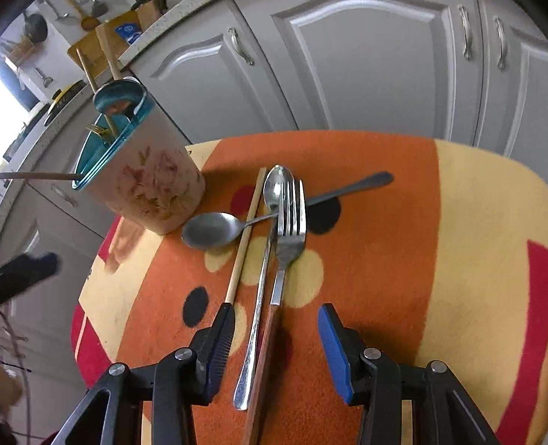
Check whether the distance from the camera to point column 380, row 176 exceeds 0.09 m.
Yes
What's the camera depth reading for point column 275, row 95? No need to be exact. Tell me briefly.
Maybe 0.50 m.
I'm checking: point column 441, row 191 further than 0.06 m from the camera?
Yes
Identify the one closer to the camera: point column 87, row 202 or point column 250, row 267. Answer in a sentence.
Point column 250, row 267 is closest.
What distance separates point column 288, row 115 from the camera? No need to be exact. Answer in a sentence.
That's 0.55 m.
does point column 194, row 81 sit further than 0.3 m away from the lens
Yes
